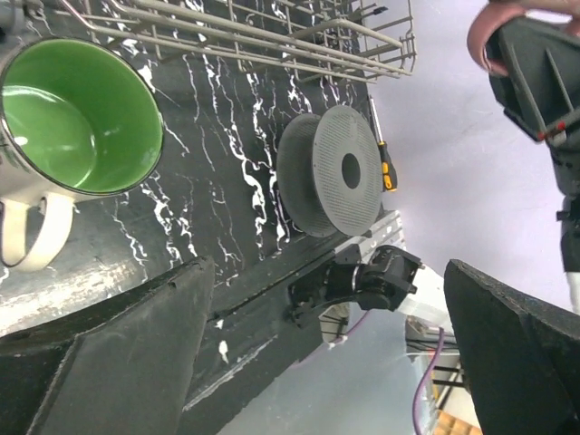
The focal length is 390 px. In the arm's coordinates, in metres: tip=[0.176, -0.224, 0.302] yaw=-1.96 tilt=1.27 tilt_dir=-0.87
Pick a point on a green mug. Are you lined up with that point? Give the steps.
Green mug: at (59, 117)
Spot straight below the gripper: (26, 269)
Error right in the picture ≈ 0.005 m
Error up in the picture ≈ 0.124 m
Picture right, in the arm's axes = (cos(yaw), sin(yaw)) = (cos(-1.96), sin(-1.96)) = (-0.379, -0.925)
Picture up, in the arm's axes = (-sin(yaw), cos(yaw)) = (0.925, -0.379)
Move = error right × picture right + error up × picture up = 0.005 × (-0.379, -0.925) + 0.124 × (0.925, -0.379) = (0.113, -0.052) m
Target = tip + move = (0.176, -0.224) + (0.113, -0.052) = (0.289, -0.276) m
Length of the move = √(0.113² + (-0.052)²) = 0.124 m
Lined up (within 0.02 m)? 0.124 ≥ 0.02, so no
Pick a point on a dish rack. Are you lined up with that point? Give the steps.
Dish rack: at (200, 31)
Spot straight below the gripper: (26, 269)
Error right in the picture ≈ 0.047 m
Error up in the picture ≈ 0.179 m
Picture right, in the arm's axes = (cos(yaw), sin(yaw)) = (cos(-1.96), sin(-1.96)) = (-0.379, -0.925)
Picture up, in the arm's axes = (-sin(yaw), cos(yaw)) = (0.925, -0.379)
Move = error right × picture right + error up × picture up = 0.047 × (-0.379, -0.925) + 0.179 × (0.925, -0.379) = (0.148, -0.111) m
Target = tip + move = (0.176, -0.224) + (0.148, -0.111) = (0.324, -0.335) m
Length of the move = √(0.148² + (-0.111)²) = 0.185 m
Lined up (within 0.02 m)? 0.185 ≥ 0.02, so no
